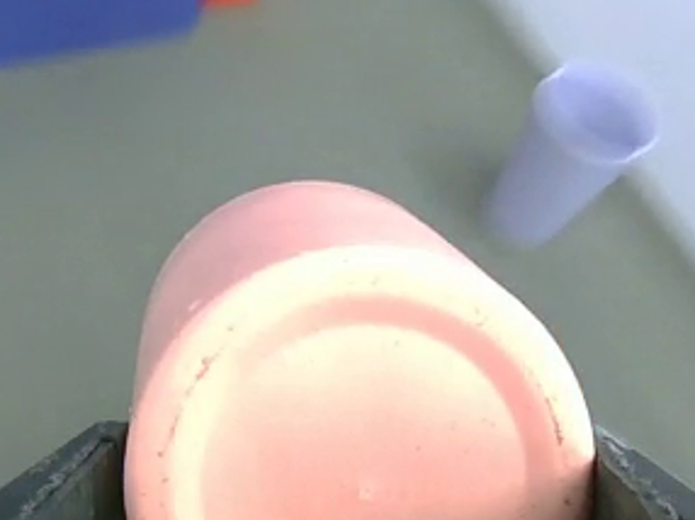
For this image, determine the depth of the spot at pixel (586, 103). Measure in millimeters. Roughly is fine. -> 720 millimetres.
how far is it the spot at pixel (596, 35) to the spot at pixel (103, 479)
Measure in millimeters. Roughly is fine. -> 874 millimetres.
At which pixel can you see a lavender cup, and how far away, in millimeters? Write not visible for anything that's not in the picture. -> (574, 151), 666 millimetres
